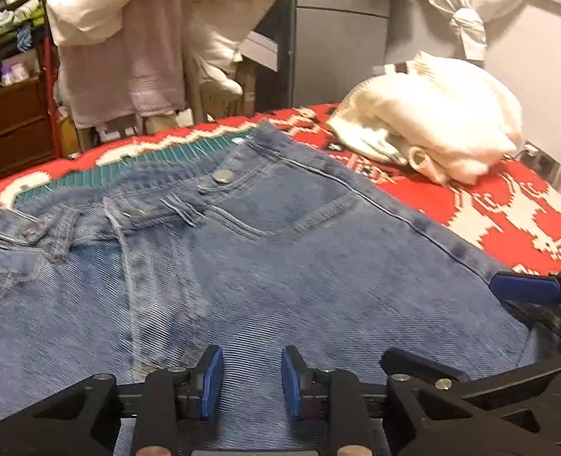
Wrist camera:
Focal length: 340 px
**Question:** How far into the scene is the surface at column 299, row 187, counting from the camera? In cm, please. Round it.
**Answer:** about 27 cm

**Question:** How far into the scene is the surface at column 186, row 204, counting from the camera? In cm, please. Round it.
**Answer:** about 25 cm

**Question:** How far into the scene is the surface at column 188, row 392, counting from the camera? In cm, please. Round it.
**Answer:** about 9 cm

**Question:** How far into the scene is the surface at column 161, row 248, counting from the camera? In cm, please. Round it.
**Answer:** about 21 cm

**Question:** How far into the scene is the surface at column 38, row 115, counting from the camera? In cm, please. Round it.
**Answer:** about 118 cm

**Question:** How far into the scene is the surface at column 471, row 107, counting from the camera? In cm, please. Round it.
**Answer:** about 31 cm

